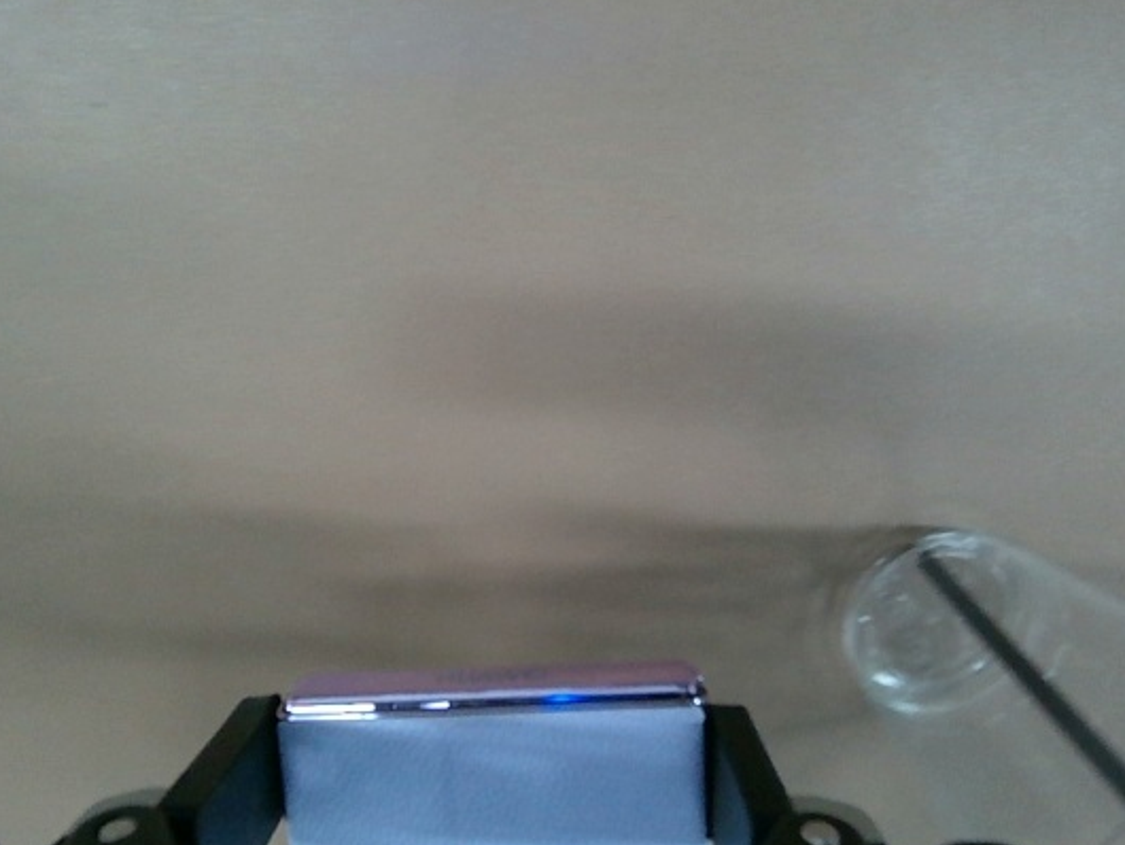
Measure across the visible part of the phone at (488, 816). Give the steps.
Physical span ~ 7.2 cm
Opposite edges: (287, 816), (707, 816)
Apparent span = 707 - 287 = 420 px
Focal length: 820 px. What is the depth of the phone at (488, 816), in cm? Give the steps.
Depth = focal length * physical span / apparent span = 820 * 7.2 / 420 = 14.1 cm
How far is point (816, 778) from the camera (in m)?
0.274
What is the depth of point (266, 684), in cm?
24.4
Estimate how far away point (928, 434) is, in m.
0.241
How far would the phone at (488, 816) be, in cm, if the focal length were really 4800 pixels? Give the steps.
Depth = focal length * physical span / apparent span = 4800 * 7.2 / 420 = 82.3 cm
